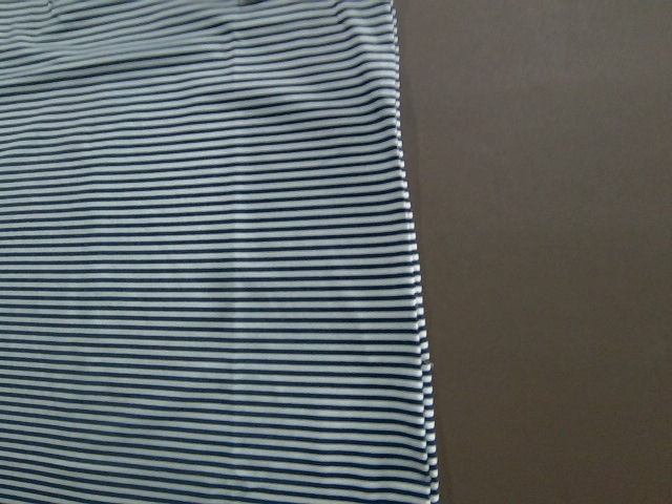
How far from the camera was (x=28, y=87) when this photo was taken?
1.182ft

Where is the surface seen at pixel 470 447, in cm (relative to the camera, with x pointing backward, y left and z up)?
(-26.4, -7.3, -10.8)

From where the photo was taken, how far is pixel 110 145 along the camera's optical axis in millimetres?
337

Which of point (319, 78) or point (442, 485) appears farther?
point (319, 78)

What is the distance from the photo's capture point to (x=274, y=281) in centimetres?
29.9

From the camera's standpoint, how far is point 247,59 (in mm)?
321

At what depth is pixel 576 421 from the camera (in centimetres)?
25.4

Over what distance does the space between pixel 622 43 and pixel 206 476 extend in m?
0.35

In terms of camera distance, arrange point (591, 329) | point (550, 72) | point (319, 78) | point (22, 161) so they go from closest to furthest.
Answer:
point (591, 329), point (550, 72), point (319, 78), point (22, 161)

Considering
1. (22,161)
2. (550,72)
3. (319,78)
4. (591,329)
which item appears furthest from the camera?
(22,161)

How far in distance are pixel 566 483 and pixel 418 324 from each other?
0.11 meters

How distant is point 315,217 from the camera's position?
0.30m

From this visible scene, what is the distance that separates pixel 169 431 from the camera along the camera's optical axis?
0.30 metres

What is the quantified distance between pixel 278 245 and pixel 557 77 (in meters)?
0.19

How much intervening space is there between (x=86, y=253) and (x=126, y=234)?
0.107ft

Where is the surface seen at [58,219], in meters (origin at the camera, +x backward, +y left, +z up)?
(-0.341, 0.196, 0.021)

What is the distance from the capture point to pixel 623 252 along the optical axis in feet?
0.85

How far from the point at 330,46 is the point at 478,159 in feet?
0.39

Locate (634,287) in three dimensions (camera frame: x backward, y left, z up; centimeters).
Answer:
(-25.5, -15.7, -1.9)

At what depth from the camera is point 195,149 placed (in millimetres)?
322

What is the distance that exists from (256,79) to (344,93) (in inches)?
2.37

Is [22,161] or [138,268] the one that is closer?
[138,268]
